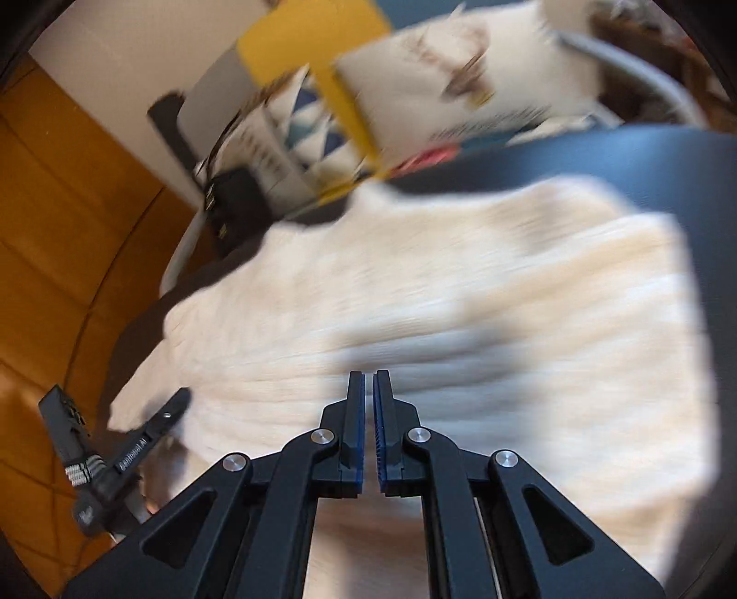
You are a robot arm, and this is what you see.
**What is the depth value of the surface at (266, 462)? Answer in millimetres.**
71 millimetres

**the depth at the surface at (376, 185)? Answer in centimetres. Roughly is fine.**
20 centimetres

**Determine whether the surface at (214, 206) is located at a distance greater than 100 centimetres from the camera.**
No

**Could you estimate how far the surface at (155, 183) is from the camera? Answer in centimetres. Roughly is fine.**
109 centimetres

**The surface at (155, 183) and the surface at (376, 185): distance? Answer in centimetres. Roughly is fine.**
153 centimetres

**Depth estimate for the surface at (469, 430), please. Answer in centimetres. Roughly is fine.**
11 centimetres

